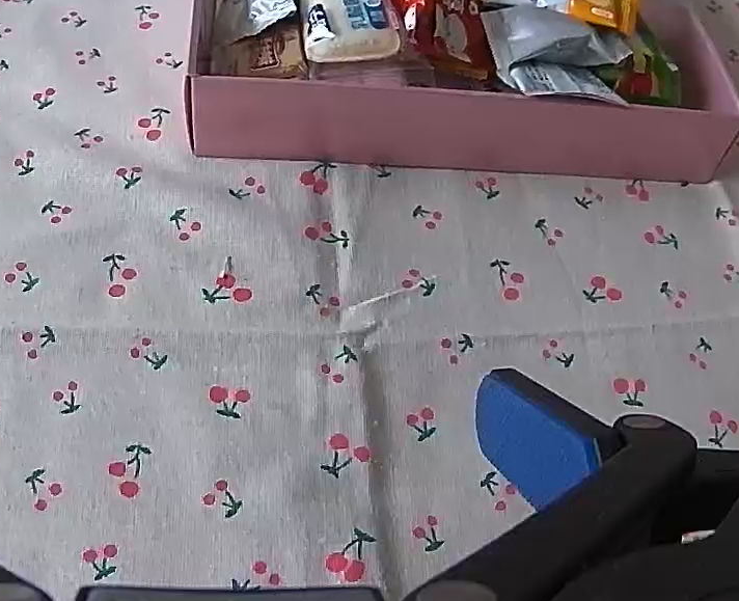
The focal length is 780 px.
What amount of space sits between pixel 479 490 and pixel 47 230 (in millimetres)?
188

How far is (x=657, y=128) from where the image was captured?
1.034 ft

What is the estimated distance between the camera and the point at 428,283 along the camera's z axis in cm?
29.8

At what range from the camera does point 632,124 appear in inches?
12.28

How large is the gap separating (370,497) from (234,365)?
0.215 feet

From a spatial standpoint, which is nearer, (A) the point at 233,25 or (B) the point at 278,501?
(B) the point at 278,501

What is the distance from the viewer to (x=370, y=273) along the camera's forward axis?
0.967 feet

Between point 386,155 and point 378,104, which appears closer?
point 378,104

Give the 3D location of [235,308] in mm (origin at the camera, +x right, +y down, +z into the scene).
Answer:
(-48, 3, 276)

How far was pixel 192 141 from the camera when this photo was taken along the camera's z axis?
0.304 m

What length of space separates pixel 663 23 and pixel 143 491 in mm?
342

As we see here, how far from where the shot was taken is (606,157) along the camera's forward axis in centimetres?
32.9

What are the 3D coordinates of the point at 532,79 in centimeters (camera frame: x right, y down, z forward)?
(6.8, -8.6, 29.8)

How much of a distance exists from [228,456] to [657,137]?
0.731ft

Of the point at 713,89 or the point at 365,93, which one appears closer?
the point at 365,93

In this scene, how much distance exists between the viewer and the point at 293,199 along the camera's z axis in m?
0.305

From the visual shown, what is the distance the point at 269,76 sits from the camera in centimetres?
29.4

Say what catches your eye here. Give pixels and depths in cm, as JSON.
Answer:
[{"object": "pink box", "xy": [453, 139], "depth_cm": 31.1}, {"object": "cherry-print cloth", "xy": [25, 218], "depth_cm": 28.3}]
